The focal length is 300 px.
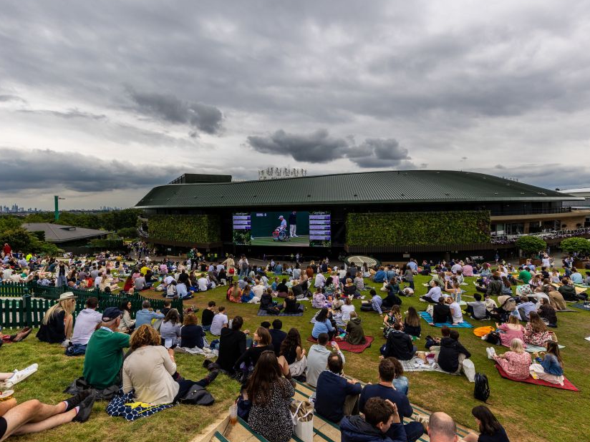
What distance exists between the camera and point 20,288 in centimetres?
1538

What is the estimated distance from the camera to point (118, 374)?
6029mm

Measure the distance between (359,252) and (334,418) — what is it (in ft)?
109

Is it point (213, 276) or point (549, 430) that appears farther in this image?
point (213, 276)

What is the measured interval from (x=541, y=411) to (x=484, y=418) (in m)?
4.45

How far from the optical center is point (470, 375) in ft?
28.3

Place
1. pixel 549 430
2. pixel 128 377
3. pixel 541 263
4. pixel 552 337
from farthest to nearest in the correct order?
pixel 541 263 → pixel 552 337 → pixel 549 430 → pixel 128 377

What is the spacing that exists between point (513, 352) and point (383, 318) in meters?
5.62

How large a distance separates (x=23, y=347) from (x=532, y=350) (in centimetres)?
1560

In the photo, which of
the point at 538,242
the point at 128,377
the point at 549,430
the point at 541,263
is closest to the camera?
the point at 128,377

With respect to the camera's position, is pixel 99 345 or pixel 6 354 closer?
pixel 99 345

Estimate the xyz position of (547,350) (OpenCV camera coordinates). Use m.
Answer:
(7.05, 3.62, 8.85)

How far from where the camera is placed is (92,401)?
5.18 meters

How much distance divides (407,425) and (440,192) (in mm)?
37927

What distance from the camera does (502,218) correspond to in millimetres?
42456

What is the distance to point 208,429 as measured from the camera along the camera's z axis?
512 centimetres

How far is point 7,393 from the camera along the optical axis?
4759 millimetres

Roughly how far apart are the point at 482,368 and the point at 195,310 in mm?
12176

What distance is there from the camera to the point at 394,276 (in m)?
19.6

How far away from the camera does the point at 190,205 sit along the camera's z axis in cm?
4383

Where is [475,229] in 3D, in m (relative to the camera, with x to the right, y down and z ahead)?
(22.13, 1.02, 38.37)

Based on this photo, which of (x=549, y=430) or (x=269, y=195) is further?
(x=269, y=195)

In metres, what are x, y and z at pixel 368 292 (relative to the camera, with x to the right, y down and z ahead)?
(4.44, 4.40, 18.70)
